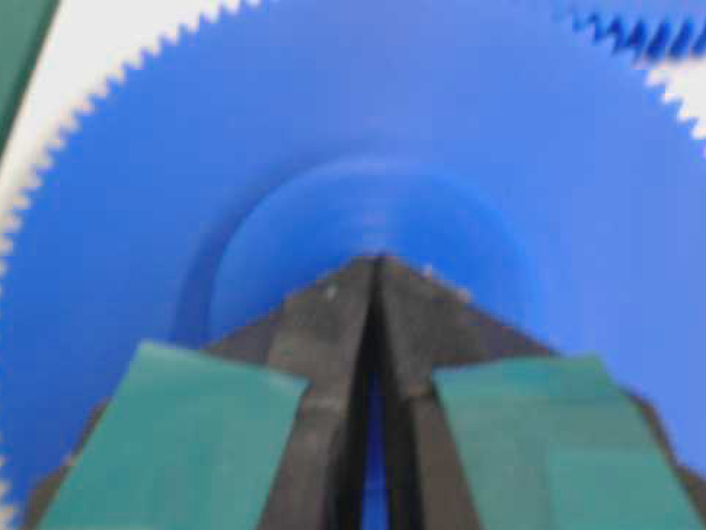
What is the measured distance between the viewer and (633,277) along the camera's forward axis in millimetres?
160

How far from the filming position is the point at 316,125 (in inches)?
6.42

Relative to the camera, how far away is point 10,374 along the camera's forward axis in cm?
16.0

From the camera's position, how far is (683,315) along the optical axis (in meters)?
0.16

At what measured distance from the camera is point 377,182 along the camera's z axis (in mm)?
159

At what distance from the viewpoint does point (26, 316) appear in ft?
0.53

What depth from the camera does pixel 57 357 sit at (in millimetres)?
160

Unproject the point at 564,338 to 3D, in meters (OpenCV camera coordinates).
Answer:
(0.036, 0.013, 0.159)

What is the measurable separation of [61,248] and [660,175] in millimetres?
105

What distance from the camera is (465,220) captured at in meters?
0.16

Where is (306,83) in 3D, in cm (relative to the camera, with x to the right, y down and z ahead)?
(-0.8, -3.2, 16.4)

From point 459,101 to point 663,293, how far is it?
0.05 meters

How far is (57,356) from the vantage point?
16.0 centimetres

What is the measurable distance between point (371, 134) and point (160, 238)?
0.04m

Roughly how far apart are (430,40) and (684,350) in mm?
70

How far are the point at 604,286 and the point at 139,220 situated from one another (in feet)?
0.27

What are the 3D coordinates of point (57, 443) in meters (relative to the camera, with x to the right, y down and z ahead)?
(-0.050, 0.030, 0.158)
